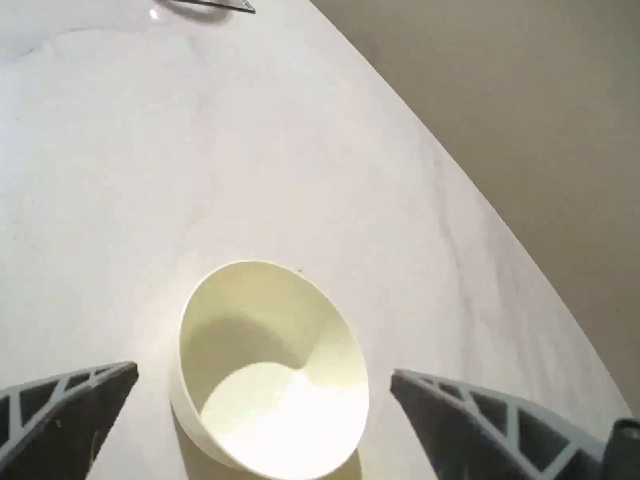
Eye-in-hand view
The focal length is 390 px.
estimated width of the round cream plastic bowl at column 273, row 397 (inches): 4.3
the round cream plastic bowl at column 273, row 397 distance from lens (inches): 9.5
